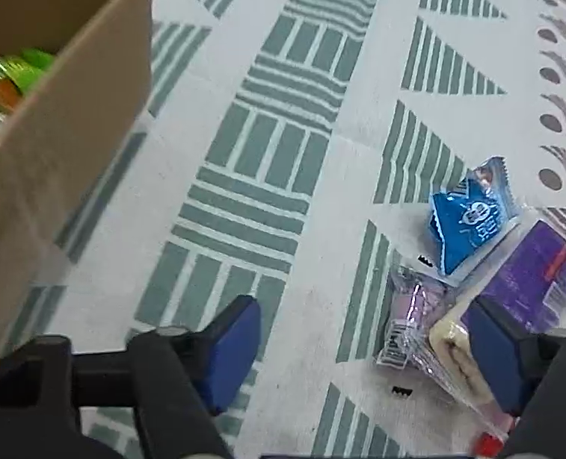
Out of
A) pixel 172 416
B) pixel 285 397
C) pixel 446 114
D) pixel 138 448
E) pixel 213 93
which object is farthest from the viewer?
pixel 446 114

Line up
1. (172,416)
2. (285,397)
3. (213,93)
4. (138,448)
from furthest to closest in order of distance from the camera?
(213,93), (285,397), (138,448), (172,416)

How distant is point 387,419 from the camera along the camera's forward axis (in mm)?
222

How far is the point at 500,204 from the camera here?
0.854ft

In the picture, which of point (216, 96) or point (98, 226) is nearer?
point (98, 226)

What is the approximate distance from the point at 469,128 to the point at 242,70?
0.134 meters

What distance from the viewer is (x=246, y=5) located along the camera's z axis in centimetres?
31.0

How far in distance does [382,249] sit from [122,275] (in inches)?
4.65

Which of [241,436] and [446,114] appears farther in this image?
[446,114]

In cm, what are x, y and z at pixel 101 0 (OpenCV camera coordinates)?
(-7.1, -8.3, 18.9)

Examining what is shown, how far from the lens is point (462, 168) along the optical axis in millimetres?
293

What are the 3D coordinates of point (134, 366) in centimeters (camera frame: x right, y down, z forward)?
(-2.6, 2.4, 9.2)

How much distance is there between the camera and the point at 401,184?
27.7 centimetres

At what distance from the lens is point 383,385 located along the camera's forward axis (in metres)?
0.229

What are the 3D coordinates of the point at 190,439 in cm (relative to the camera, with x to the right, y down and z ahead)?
(-1.3, 2.8, 7.1)

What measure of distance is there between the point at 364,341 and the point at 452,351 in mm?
43

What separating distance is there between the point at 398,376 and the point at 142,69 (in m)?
0.165

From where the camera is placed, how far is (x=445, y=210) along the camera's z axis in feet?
0.827

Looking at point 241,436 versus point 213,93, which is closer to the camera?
point 241,436

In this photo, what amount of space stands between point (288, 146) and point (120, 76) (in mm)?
104

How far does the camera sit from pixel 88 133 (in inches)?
7.32

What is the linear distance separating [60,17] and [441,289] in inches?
7.85

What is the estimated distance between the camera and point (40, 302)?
0.675 ft
